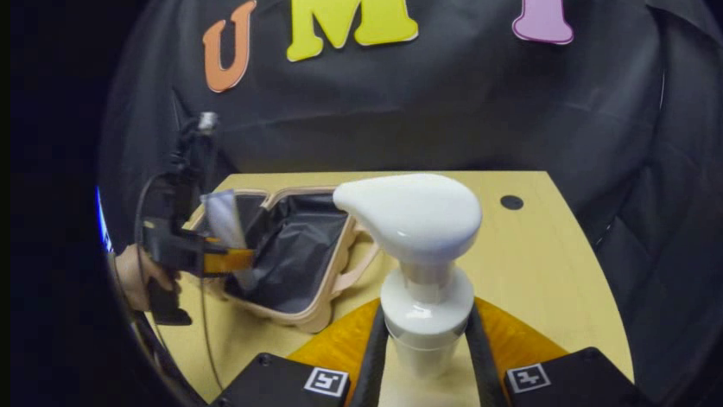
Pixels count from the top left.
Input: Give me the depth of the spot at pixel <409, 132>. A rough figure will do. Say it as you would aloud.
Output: Twenty-eight inches
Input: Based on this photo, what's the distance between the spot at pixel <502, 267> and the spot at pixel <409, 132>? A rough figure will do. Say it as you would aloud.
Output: Eighteen inches
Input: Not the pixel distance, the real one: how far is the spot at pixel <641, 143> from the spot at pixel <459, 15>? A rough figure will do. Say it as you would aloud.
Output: Twenty-seven inches
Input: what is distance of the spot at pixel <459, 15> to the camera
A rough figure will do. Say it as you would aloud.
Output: Nineteen inches
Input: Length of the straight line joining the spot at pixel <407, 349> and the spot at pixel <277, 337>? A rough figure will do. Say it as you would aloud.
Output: Fourteen inches
